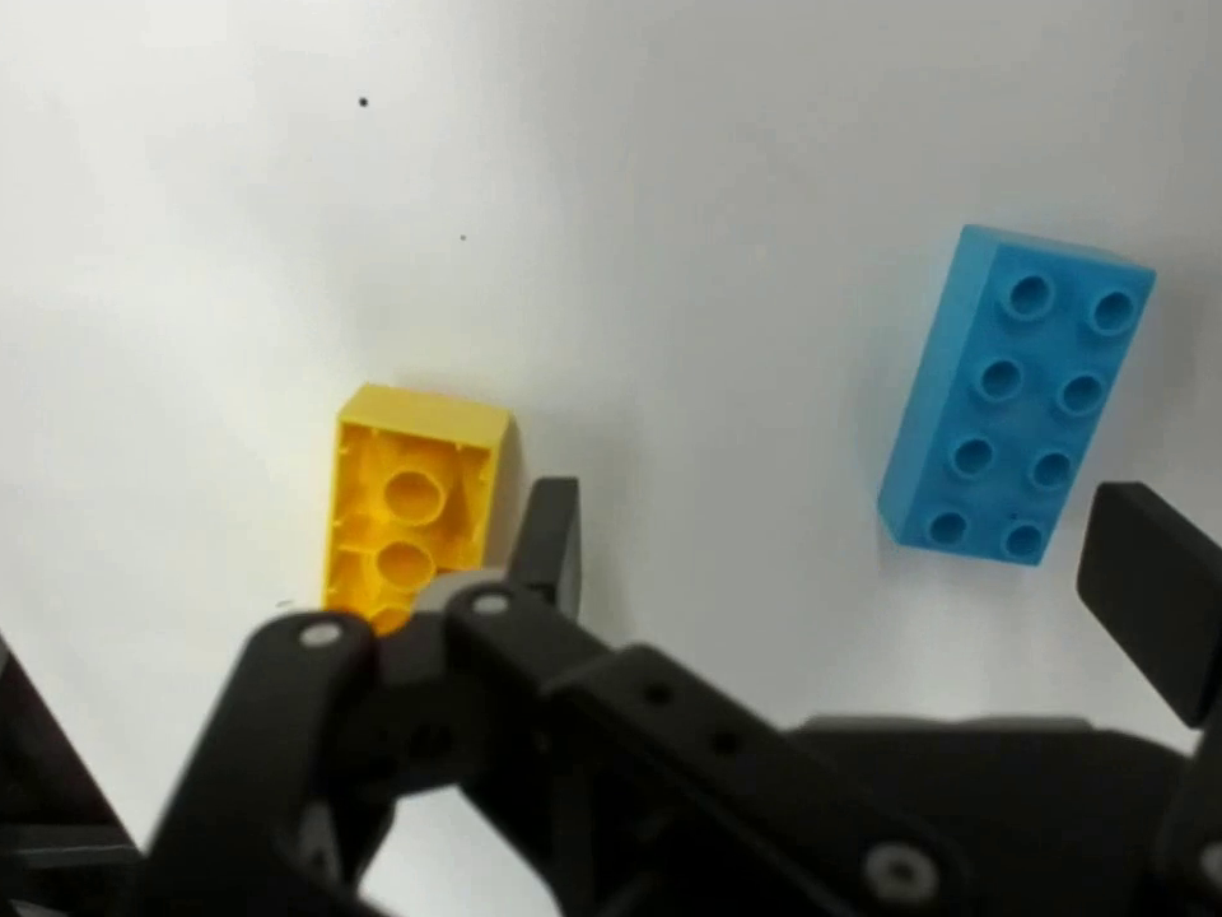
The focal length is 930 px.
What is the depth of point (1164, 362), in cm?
19.8
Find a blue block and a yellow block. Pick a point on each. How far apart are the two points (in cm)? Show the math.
Blue block: at (1018, 408), depth ≈ 17.7 cm
Yellow block: at (418, 498), depth ≈ 19.0 cm
Offset in the image plane ≈ 11.8 cm
Depth offset = 19.0 - 17.7 = 1.3 cm
Distance = √(offset in the image plane² + depth offset²) = √(11.8² + 1.3²) = 11.9 cm
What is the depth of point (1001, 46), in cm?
17.3
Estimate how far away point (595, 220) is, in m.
0.186
